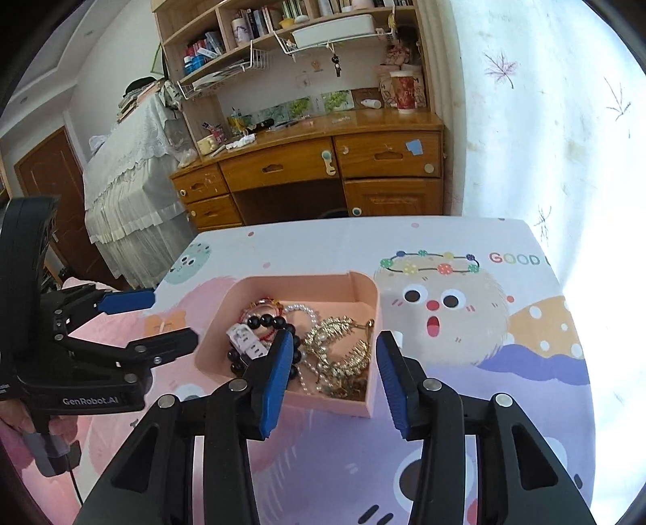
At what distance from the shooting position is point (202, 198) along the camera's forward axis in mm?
1030

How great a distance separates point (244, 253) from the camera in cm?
41.5

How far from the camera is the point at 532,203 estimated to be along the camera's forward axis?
0.295 meters

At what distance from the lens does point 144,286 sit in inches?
59.55

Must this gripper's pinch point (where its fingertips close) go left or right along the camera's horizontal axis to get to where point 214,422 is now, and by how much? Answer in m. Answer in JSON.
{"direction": "left", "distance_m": 0.036}

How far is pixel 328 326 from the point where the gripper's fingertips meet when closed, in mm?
137

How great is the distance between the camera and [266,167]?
2.798ft

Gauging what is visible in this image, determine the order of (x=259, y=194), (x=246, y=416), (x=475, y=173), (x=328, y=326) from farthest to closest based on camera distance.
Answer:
(x=259, y=194) → (x=475, y=173) → (x=328, y=326) → (x=246, y=416)

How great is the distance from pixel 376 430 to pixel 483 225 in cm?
33.6

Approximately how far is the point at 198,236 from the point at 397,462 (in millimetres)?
567

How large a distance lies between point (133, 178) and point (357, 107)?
4.280 ft

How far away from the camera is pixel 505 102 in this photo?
251 millimetres

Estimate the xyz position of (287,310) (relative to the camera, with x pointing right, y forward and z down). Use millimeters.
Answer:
(-56, 297, 40)

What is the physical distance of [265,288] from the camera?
298mm

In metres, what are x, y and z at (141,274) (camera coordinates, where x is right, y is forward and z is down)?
(-1.425, 1.438, -0.020)

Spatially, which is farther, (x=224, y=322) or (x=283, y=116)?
(x=283, y=116)

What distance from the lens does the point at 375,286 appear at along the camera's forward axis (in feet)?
0.765

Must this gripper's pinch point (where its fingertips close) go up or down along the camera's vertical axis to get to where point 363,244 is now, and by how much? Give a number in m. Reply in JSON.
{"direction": "up", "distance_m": 0.085}

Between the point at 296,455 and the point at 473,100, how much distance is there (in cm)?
54.1

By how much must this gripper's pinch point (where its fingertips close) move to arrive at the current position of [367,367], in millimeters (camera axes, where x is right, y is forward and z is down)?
(31, 94, 48)

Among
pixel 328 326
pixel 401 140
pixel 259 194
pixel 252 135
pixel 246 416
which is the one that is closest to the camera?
pixel 246 416

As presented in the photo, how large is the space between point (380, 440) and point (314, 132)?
2.779 ft

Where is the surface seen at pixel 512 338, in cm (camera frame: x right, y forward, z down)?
(19.0, 20.8, 6.5)

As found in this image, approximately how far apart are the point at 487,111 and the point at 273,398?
0.467m

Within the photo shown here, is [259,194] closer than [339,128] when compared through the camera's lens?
No

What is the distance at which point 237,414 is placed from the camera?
0.065 m
